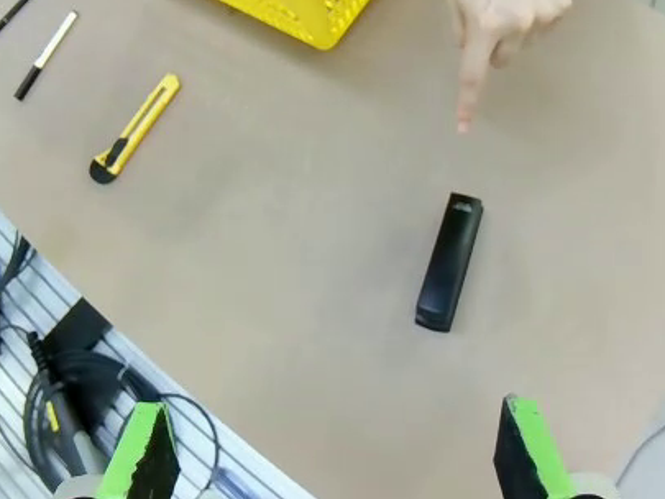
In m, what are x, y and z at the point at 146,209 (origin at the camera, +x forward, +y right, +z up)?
(0.607, -0.195, 0.042)

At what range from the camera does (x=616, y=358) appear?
481 mm

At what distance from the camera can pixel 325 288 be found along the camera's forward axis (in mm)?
549

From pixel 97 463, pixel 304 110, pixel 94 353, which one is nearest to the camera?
pixel 304 110

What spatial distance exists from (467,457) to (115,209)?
43.6 centimetres

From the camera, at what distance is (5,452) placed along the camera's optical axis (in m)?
0.752

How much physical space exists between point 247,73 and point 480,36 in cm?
29.3

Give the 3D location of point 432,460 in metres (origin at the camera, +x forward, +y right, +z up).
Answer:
(0.498, 0.088, -0.186)

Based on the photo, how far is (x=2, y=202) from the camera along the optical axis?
656 millimetres

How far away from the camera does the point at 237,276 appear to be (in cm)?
57.0

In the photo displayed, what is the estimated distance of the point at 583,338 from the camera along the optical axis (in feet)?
1.611

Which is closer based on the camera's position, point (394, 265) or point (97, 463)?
point (394, 265)

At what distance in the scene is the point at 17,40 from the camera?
71.3 cm

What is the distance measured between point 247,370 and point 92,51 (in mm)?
437

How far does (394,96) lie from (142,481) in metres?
0.513

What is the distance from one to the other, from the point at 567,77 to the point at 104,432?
2.262ft

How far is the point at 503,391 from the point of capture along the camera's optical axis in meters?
0.498

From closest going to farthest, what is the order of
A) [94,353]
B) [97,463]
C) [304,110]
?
[304,110], [97,463], [94,353]

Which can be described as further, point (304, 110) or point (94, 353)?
point (94, 353)

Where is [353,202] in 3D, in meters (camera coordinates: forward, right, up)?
(0.560, 0.020, 0.044)

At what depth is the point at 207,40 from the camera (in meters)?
0.636

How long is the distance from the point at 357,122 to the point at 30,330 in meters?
0.556

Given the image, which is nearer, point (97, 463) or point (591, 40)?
point (591, 40)
